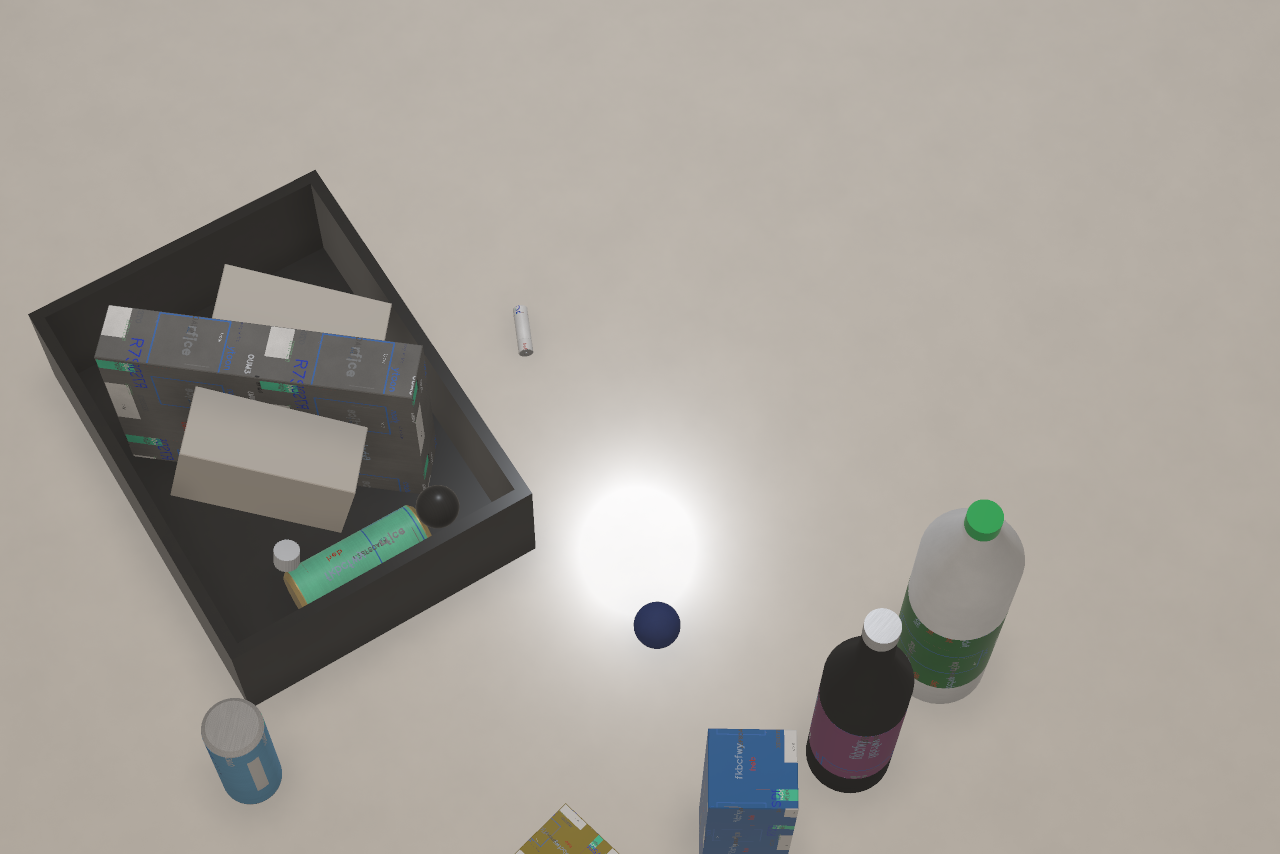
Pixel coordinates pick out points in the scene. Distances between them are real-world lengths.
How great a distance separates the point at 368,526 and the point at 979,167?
73.1cm

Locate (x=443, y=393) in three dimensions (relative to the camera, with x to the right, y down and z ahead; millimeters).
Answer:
(-180, -31, 2196)

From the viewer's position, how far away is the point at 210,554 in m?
2.219

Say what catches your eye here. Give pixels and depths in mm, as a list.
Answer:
- can [241,750]: 1998 mm

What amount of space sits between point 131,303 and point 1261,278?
1103 millimetres

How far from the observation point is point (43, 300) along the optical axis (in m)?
2.342

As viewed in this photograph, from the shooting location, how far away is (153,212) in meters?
2.390

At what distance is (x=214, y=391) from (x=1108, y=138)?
0.954 meters

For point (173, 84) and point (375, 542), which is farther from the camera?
point (173, 84)

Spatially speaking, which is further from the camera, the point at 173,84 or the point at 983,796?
the point at 173,84

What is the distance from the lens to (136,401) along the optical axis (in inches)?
84.88

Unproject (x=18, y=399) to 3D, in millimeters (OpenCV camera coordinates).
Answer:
(-596, -26, 2293)

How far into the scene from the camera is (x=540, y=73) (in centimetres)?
247.2

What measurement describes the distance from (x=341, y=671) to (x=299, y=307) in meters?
0.333

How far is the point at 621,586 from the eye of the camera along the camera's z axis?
2213mm

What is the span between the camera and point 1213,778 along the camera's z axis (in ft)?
7.011

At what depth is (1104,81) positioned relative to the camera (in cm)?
247.6

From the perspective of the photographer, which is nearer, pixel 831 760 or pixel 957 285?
pixel 831 760
